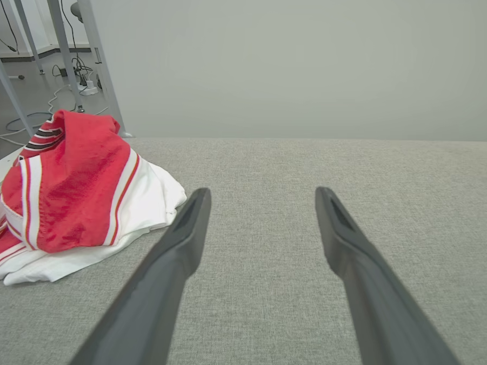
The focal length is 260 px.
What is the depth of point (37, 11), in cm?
238.7
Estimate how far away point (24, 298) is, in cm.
20.9
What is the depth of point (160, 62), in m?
0.595
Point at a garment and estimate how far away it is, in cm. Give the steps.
Position in the image: (74, 203)
Endpoints: (2, 279), (132, 149)
Apparent size = sqrt((132 - 2)^2 + (279 - 149)^2) = 184 px
Actual size ≈ 16.0 cm
Distance = focal length * actual size / apparent size = 260 * 16.0 / 184 = 22.6 cm
